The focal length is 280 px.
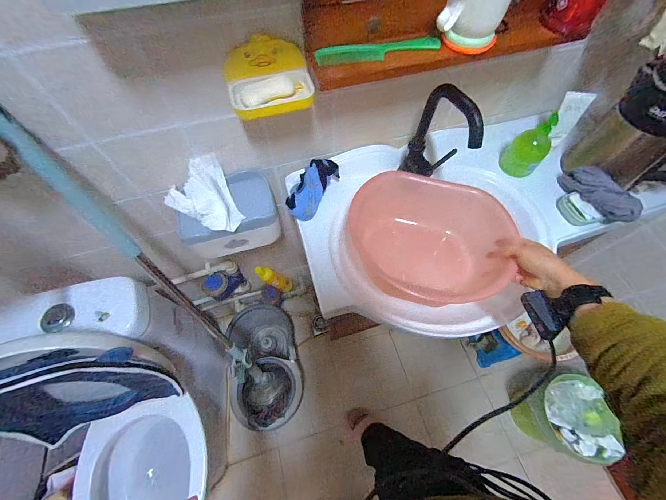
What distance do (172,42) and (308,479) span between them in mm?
1346

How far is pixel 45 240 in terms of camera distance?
2.111 ft

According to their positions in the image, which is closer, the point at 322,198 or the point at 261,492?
the point at 322,198

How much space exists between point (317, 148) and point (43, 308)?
2.396ft

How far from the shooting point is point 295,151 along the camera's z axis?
654mm

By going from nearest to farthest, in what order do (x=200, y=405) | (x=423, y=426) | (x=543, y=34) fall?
(x=543, y=34)
(x=200, y=405)
(x=423, y=426)

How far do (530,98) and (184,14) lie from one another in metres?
0.757

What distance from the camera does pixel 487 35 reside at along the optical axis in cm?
45.3

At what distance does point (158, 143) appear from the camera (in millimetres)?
553

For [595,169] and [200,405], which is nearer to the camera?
[595,169]

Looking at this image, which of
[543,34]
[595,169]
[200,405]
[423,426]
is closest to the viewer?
[543,34]

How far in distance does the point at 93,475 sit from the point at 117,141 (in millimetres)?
902

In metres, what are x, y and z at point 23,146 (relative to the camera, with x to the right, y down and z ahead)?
(-0.487, -0.162, 0.445)

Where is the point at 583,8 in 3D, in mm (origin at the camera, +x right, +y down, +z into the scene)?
(406, -390, 459)

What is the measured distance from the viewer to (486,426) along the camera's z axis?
111.2 cm

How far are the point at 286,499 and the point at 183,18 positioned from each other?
1.397 meters

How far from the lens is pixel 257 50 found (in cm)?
45.4

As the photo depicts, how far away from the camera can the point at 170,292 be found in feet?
2.195

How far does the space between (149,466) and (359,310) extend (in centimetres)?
87.3

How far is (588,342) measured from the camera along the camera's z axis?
0.375m

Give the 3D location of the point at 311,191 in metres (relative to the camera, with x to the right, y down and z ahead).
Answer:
(-0.048, -0.132, 0.644)

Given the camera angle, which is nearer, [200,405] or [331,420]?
[200,405]

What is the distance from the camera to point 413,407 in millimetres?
1156
